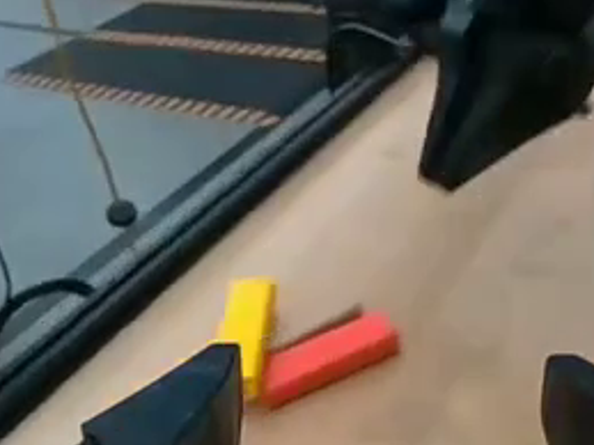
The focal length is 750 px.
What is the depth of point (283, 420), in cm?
36.5
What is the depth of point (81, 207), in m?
2.21
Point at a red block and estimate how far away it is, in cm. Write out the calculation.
Pixel: (358, 345)
Edge pixels: (265, 385), (393, 329)
Span in the image = √((393 - 265)² + (385 - 329)²) = 140 px
True span ≈ 7.2 cm
Depth = focal length · true span / span in the image = 750 · 7.2 / 140 = 38.6 cm
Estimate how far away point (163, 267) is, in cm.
45.7
